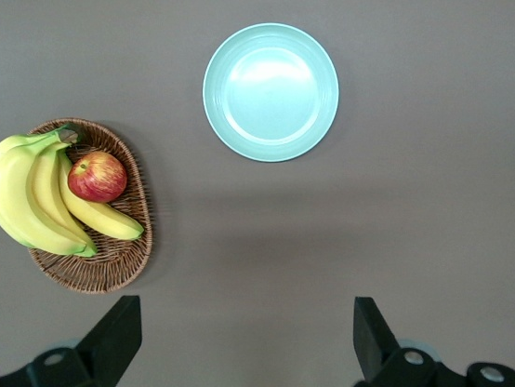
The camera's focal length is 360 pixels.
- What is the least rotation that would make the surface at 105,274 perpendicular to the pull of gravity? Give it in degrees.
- 36°
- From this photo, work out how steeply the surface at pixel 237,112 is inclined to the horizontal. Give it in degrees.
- 2°
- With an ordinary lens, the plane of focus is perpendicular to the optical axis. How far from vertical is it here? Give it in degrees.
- 77°
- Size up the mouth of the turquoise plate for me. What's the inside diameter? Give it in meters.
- 0.19 metres
